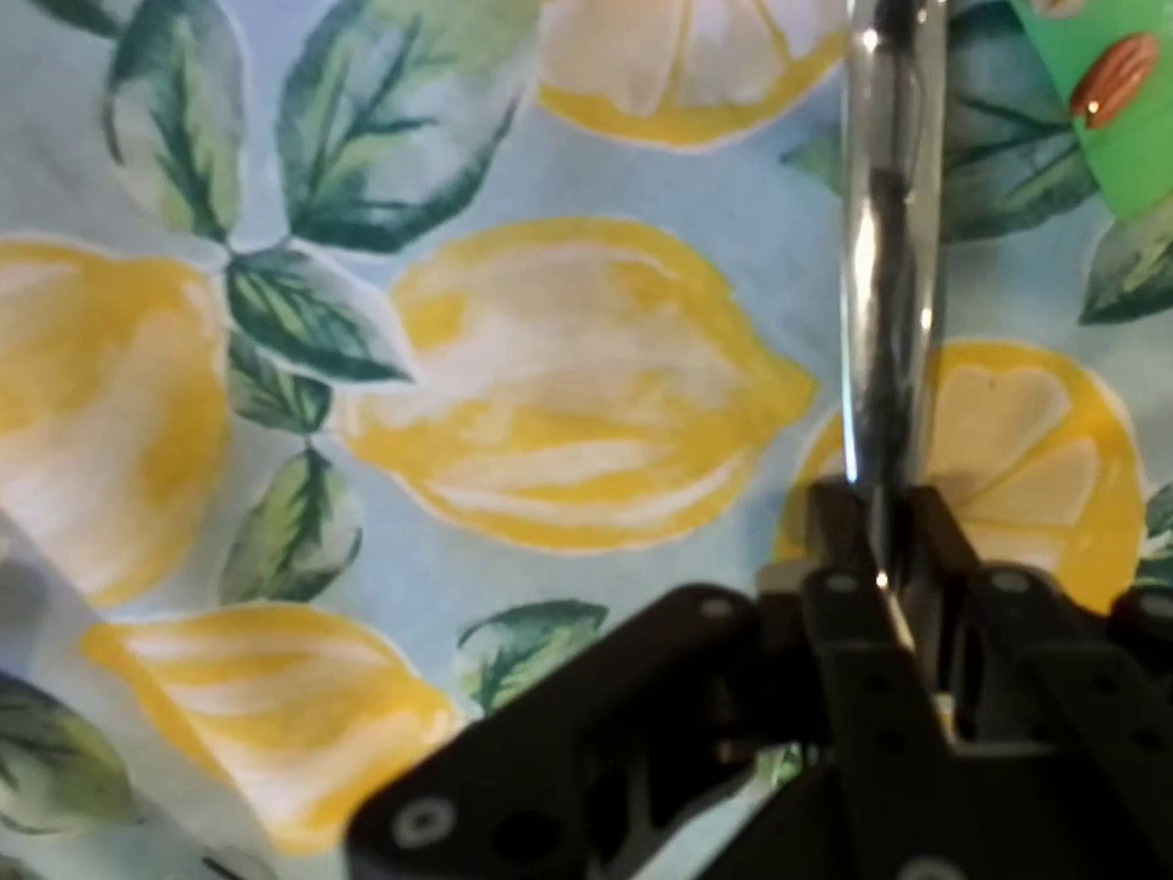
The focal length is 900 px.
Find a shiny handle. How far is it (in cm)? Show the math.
Position in the image: (896, 53)
Endpoints: (844, 283), (934, 286)
Apparent size = √((934 - 844)² + (286 - 283)²) = 90 px
True size ≈ 1.5 cm
Depth = focal length · true size / apparent size = 900 · 1.5 / 90 = 15.0 cm
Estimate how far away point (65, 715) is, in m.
0.20
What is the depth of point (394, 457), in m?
0.18
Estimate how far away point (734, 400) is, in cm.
16.9
